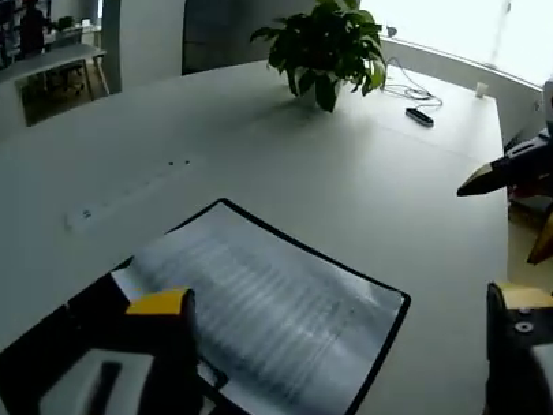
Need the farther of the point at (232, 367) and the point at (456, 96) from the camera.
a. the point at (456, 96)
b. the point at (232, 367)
a. the point at (456, 96)
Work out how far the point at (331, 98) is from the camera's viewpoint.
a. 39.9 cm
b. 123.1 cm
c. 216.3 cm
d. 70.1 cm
d. 70.1 cm
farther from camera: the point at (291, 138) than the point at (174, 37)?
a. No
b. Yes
a. No
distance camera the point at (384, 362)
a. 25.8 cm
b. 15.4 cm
a. 25.8 cm
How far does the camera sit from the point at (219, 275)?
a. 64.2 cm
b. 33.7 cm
b. 33.7 cm
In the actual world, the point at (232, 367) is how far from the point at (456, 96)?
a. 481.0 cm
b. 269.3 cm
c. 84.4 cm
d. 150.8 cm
d. 150.8 cm
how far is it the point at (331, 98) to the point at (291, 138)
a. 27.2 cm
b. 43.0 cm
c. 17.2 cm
c. 17.2 cm
